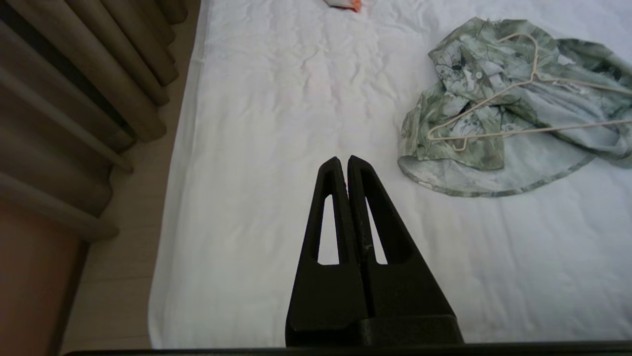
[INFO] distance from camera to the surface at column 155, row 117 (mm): 1469
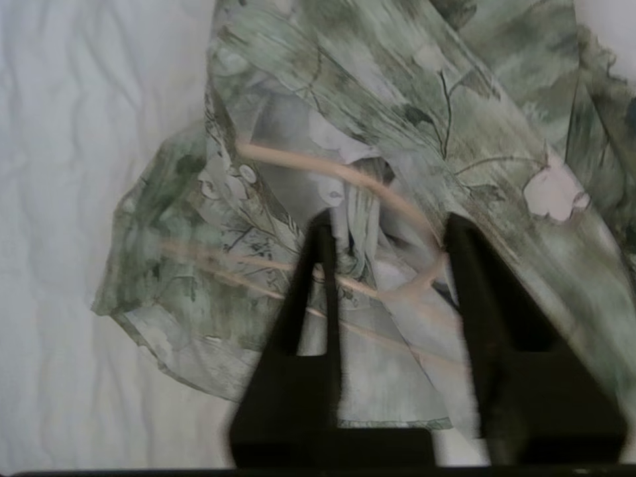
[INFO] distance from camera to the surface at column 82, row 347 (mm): 436
